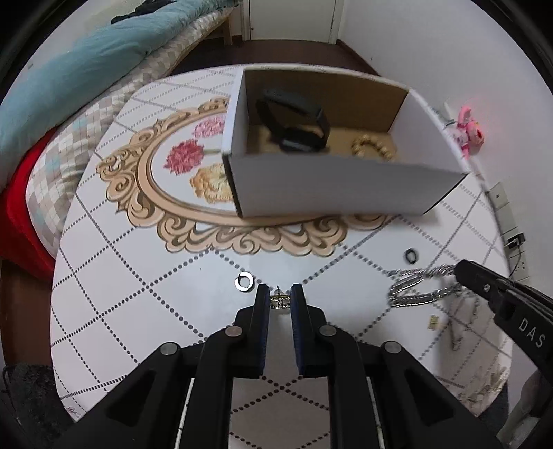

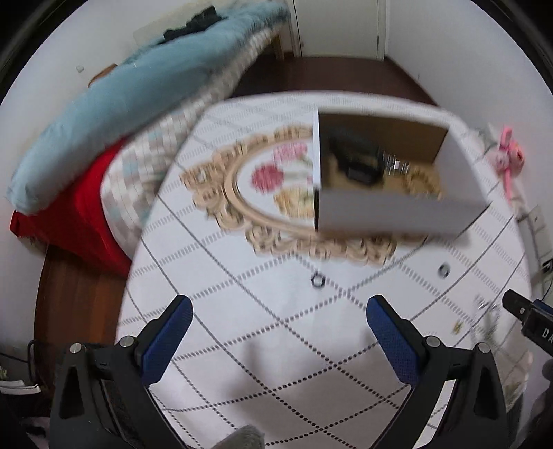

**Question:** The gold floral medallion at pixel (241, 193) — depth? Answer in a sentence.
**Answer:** The camera sees the gold floral medallion at pixel (241, 193) at a depth of 10.1 in.

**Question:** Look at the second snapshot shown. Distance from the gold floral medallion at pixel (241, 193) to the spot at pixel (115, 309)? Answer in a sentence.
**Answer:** The distance separating the spot at pixel (115, 309) and the gold floral medallion at pixel (241, 193) is roughly 33.7 in.

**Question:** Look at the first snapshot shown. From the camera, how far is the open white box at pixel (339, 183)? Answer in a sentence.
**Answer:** From the lens, the open white box at pixel (339, 183) is about 5.1 in away.

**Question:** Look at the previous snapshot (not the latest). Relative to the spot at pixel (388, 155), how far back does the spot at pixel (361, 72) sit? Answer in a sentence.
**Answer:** The spot at pixel (361, 72) is farther from the camera than the spot at pixel (388, 155) by 38.4 in.

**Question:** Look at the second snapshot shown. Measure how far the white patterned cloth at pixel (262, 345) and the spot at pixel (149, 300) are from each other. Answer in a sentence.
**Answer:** The distance of the white patterned cloth at pixel (262, 345) from the spot at pixel (149, 300) is about 5.6 in.

